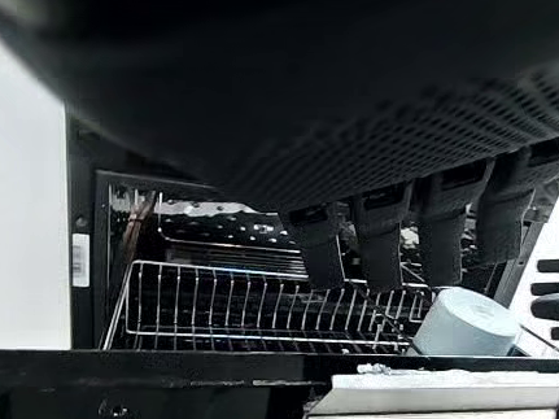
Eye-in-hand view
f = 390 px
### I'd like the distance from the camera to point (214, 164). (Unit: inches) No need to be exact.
3 inches

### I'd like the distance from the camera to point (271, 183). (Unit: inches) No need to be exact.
3 inches

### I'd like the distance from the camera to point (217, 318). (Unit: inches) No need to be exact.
24 inches

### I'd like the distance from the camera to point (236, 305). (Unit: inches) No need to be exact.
24 inches

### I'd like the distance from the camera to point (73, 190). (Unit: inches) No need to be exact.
18 inches

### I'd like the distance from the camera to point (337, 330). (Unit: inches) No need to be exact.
25 inches

